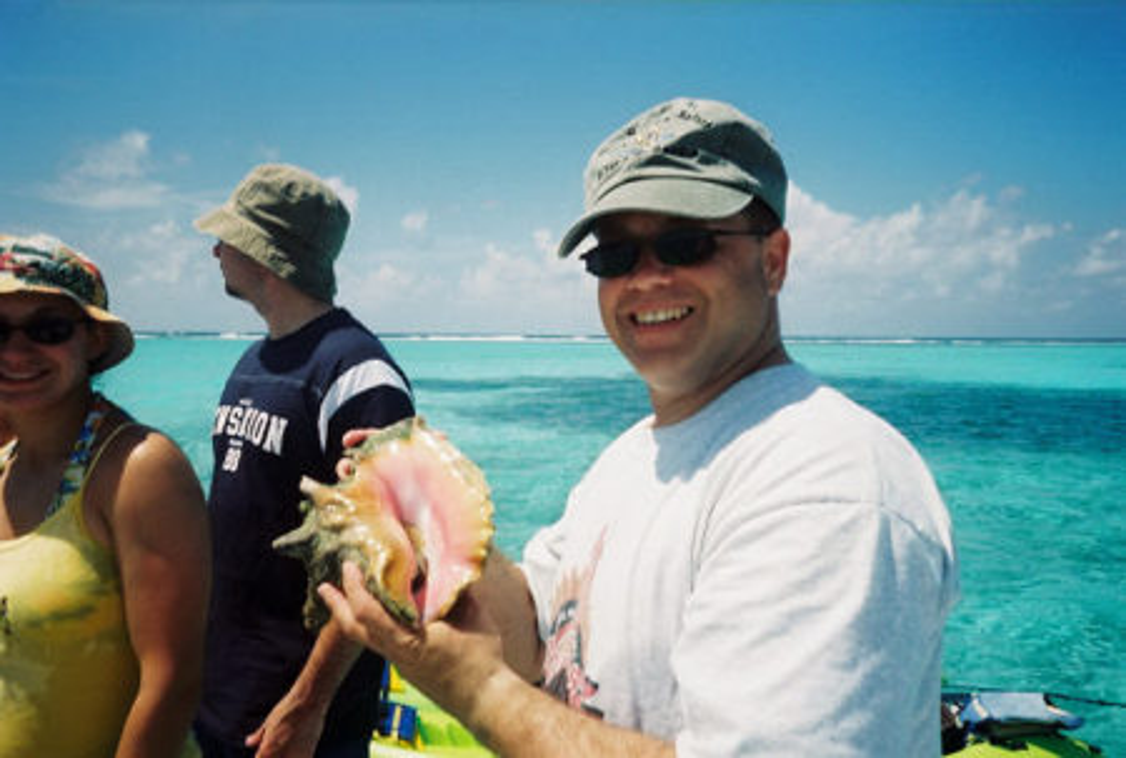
**Question:** Report the point-to-point distance between the navy blue t-shirt at column 266, row 499 and the black sunglasses at column 661, row 248. Answer in cm. A rough figure will do. Return JSON.
**Answer:** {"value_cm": 73}

**Question:** Camera distance of the spot at column 634, row 266 in cm? A rough figure will do. Return JSON.
**Answer:** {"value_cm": 83}

**Question:** How far off is the conch shell from whoever took this picture in cm? A rough figure will do. Return JSON.
**Answer:** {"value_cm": 76}

**Question:** The cap brim at column 659, row 203 vs the navy blue t-shirt at column 266, row 499: is the first one farther from the camera? Return JSON.
**Answer:** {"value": false}

